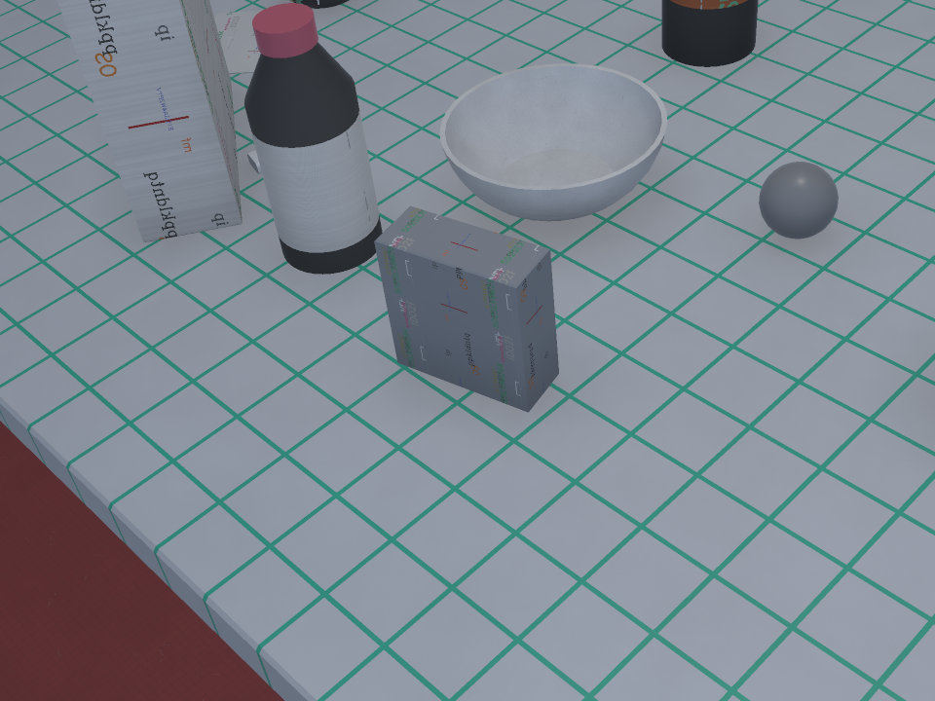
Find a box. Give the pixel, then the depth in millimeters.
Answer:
(470, 306), 549 millimeters

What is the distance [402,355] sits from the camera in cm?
60.3

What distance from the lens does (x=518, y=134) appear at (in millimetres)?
723

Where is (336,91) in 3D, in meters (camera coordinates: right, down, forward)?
(-0.065, -0.128, 0.609)

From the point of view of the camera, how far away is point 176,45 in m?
0.629

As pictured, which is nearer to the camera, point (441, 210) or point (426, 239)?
point (426, 239)

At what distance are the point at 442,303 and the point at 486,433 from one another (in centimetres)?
6.4

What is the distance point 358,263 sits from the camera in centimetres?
66.9

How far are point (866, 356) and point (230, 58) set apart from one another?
1.597 feet

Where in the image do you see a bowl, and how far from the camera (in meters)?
(554, 139), 0.725 meters

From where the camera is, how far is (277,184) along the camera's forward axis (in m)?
0.634

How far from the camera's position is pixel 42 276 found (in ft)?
2.272

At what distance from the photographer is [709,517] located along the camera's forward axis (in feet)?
1.712

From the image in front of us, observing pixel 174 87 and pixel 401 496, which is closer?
pixel 401 496

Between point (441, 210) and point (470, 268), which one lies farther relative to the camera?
point (441, 210)

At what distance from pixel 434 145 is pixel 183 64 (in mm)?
170

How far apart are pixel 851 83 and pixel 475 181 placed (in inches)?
10.35

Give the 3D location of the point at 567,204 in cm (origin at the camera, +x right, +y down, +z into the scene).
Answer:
(5.2, -7.5, 63.9)

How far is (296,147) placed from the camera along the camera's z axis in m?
0.612
